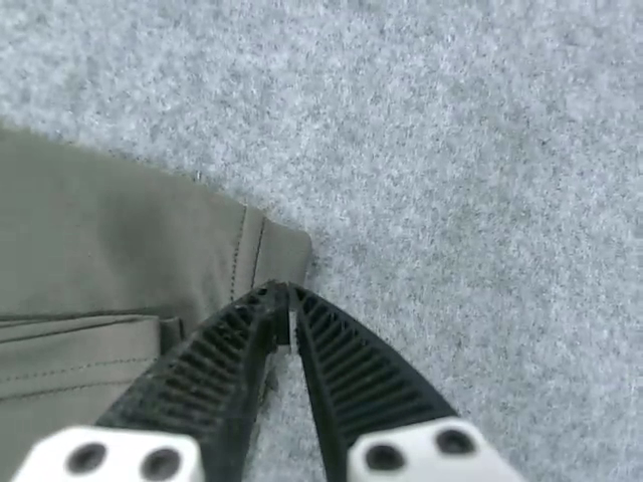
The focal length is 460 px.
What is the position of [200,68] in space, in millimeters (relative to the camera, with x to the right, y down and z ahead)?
(-44, -63, 175)

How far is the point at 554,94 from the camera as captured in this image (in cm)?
21.4

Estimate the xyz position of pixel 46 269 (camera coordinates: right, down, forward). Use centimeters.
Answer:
(-9.6, 1.3, 16.3)

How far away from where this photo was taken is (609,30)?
0.22 m

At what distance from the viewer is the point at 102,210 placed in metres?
0.17

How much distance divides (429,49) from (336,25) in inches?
1.70

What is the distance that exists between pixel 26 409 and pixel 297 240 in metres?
0.11

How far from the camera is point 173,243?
0.17 m

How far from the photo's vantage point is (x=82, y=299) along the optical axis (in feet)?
0.54

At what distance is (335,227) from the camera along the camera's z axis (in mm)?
185

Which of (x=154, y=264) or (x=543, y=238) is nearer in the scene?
(x=154, y=264)

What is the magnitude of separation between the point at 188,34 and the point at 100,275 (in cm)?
9.6

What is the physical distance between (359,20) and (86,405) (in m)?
0.18

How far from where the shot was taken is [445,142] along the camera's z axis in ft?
0.65

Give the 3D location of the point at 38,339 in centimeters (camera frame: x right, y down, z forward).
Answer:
(-9.6, 3.7, 15.9)

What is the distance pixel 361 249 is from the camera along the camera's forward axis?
0.19 m

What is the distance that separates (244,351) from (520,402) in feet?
0.49

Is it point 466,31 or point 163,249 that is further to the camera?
point 466,31

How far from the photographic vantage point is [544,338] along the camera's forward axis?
0.20 metres

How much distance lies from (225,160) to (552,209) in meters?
0.15

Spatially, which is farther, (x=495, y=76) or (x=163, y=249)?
(x=495, y=76)
